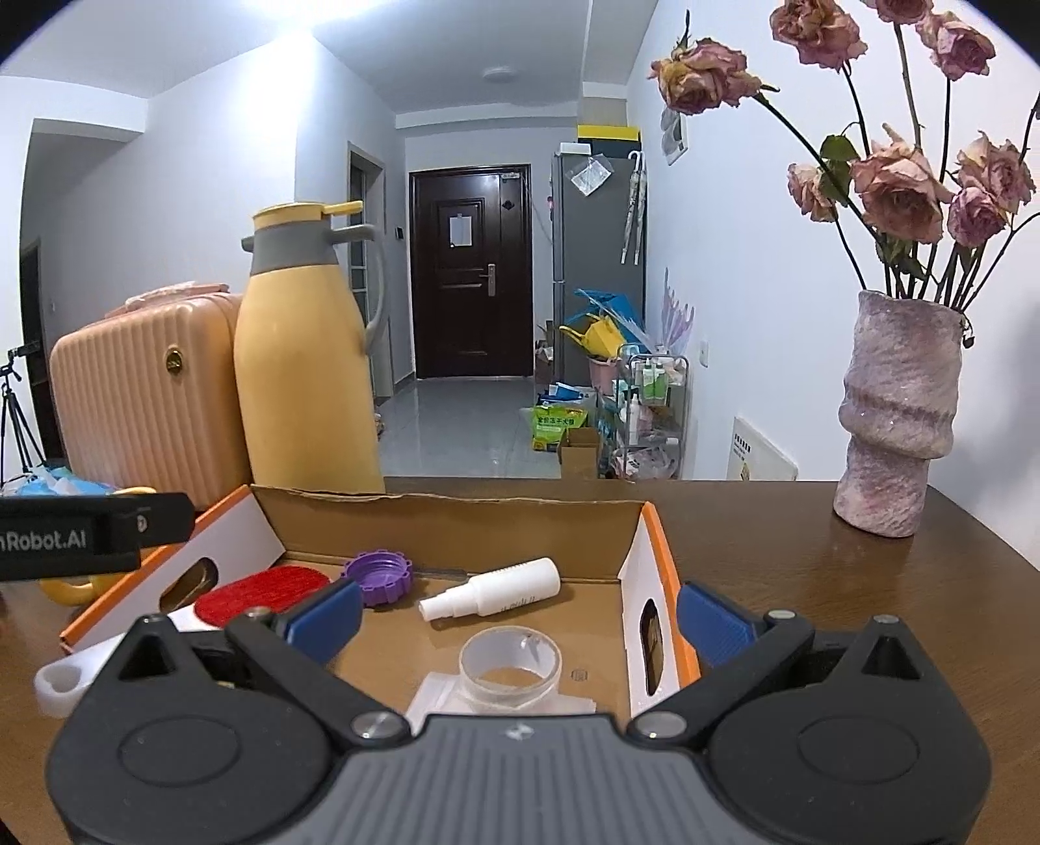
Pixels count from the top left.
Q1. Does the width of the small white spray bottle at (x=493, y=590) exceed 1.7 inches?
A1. nope

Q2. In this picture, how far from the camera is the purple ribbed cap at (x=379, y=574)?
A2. 13.3 inches

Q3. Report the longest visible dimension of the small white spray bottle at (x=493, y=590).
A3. 3.8 inches

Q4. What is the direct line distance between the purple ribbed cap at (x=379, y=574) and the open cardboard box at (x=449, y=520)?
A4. 2.6 inches

